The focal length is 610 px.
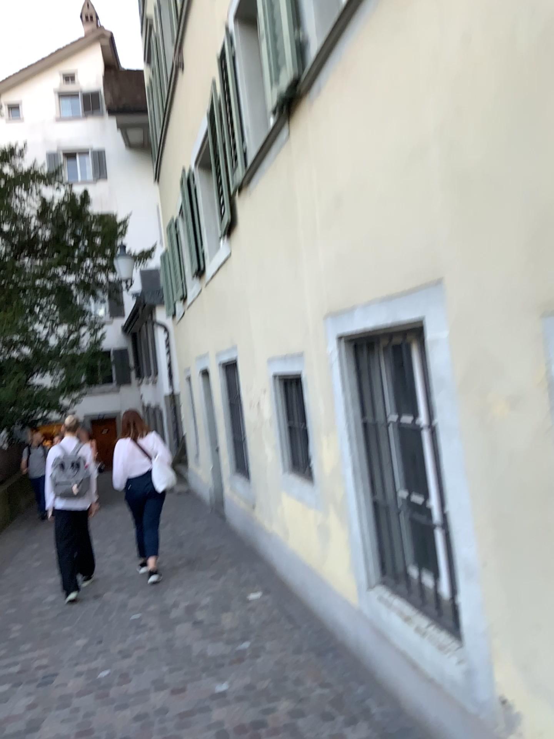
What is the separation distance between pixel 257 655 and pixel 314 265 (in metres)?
2.36

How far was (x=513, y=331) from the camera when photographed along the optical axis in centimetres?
180

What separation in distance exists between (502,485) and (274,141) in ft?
9.50

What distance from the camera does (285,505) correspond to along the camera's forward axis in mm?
4836

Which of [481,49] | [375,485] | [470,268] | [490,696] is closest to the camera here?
[481,49]

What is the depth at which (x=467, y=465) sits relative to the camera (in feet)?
7.00

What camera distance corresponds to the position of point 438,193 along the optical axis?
6.97 ft

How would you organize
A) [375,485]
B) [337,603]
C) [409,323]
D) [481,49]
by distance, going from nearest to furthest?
[481,49], [409,323], [375,485], [337,603]

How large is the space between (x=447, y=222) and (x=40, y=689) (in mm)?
3501

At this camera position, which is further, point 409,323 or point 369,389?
point 369,389

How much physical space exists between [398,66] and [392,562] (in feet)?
7.53

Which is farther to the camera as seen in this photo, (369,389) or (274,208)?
(274,208)

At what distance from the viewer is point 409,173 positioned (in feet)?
7.56

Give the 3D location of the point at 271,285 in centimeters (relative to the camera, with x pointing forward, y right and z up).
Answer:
(454, -3, 56)

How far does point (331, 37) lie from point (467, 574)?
2.45 m

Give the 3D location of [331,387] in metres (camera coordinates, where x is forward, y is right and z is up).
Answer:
(3.47, 0.32, -0.14)

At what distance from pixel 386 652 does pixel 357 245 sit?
2.03 metres

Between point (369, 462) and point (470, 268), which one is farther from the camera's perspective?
point (369, 462)

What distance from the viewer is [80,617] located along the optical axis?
4.91 meters

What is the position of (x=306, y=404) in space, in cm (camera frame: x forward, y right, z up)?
(399, 20, -28)

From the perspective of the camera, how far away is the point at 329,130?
10.1 ft

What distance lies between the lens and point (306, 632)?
156 inches

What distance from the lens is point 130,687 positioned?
3523 millimetres
